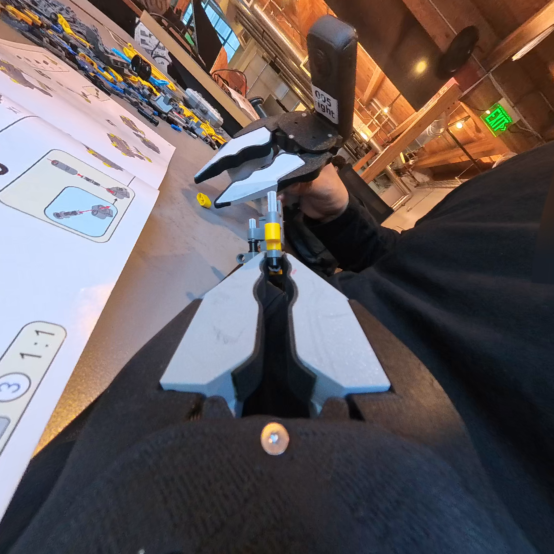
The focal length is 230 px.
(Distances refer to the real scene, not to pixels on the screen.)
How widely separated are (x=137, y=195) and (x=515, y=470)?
211mm

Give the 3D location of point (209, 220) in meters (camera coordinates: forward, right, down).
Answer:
(0.217, -0.063, -0.053)

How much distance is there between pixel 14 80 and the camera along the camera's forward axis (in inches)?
4.89

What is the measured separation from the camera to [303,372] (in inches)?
2.76

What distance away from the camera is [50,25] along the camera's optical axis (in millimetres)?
256

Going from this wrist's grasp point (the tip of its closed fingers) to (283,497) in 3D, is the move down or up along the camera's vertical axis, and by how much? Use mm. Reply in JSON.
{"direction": "down", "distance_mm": 55}

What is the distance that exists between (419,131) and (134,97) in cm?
431.8

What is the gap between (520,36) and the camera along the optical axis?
2408mm

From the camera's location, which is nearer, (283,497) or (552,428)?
(283,497)

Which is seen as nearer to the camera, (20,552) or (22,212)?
(20,552)

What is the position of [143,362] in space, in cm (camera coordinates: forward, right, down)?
(7.0, -4.0, 2.6)

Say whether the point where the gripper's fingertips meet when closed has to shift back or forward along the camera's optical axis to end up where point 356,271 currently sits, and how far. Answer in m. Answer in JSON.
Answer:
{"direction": "forward", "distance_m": 0.261}

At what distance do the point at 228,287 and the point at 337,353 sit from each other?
0.053 m

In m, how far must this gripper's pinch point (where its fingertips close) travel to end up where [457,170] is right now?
6.167

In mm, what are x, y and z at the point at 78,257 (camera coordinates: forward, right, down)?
(76, -65, -6)

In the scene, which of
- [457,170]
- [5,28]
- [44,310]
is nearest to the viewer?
[44,310]

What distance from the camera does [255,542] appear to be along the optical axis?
1.48 inches

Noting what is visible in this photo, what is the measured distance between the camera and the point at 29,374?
0.055m

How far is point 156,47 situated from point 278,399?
1240 mm

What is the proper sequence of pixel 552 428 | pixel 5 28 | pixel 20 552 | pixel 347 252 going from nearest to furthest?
pixel 20 552, pixel 552 428, pixel 5 28, pixel 347 252

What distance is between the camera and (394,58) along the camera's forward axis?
3264 millimetres

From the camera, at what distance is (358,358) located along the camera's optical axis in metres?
0.071

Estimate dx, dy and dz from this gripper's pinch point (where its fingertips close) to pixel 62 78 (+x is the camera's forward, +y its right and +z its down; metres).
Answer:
(0.045, -0.182, -0.153)

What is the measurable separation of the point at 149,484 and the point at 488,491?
6.6 cm

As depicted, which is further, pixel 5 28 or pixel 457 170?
pixel 457 170

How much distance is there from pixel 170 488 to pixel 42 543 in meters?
0.022

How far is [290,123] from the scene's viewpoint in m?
0.263
